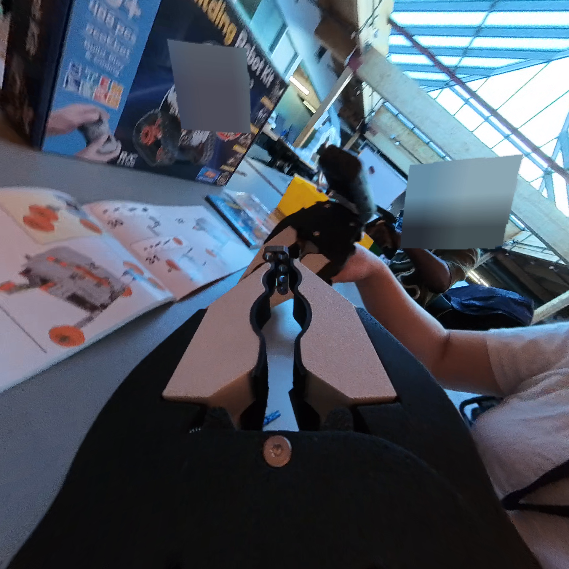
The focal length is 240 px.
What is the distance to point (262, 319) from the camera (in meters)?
0.10

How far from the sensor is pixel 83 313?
147 mm

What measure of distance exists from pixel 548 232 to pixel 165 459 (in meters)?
7.13

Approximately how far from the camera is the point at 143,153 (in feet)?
1.04

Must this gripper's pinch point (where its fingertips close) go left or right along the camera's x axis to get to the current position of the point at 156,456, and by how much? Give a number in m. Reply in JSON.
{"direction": "left", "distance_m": 0.026}

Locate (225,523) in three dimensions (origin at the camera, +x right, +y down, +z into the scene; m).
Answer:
(-0.010, 0.041, 0.041)

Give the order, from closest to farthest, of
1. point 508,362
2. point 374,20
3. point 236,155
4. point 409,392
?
1. point 409,392
2. point 508,362
3. point 236,155
4. point 374,20

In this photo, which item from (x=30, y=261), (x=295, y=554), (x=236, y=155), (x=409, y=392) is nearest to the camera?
(x=295, y=554)

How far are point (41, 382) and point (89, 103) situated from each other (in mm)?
261

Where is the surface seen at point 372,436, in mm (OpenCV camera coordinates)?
(19, 33, 52)

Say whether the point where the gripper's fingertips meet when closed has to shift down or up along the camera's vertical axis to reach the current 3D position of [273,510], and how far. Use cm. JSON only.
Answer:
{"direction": "down", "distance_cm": 5.4}

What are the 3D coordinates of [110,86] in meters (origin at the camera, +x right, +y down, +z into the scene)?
(-0.171, -0.195, 0.236)

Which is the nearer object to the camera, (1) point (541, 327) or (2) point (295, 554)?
(2) point (295, 554)

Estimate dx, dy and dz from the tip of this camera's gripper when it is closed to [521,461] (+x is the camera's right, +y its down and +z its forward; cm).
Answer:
(25.9, 20.7, 10.7)

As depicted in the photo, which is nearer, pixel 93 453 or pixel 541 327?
pixel 93 453

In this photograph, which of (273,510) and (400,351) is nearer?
(273,510)

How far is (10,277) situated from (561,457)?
481 mm

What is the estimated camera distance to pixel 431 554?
0.04 m

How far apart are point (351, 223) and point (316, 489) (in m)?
0.27

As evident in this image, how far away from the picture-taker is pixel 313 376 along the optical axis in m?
0.07

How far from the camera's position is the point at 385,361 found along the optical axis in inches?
2.90

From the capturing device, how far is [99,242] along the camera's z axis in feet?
0.60

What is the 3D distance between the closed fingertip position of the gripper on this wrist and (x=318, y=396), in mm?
96

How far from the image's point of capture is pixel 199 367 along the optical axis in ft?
0.24

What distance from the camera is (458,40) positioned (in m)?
4.83

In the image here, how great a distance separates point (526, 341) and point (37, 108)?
0.62 metres

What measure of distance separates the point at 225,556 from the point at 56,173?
1.042ft
